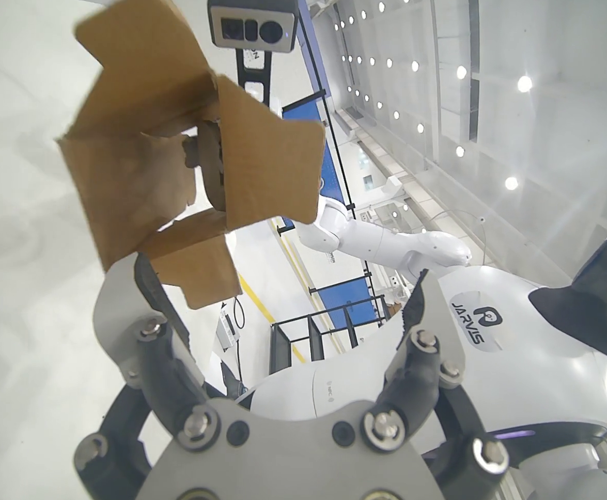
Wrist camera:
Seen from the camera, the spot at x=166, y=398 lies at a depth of 6 centimetres.
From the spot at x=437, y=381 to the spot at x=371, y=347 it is 45 centimetres.
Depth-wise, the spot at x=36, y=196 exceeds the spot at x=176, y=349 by 17 centimetres.
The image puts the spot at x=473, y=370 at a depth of 32 centimetres.
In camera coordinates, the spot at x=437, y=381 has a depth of 7 centimetres.
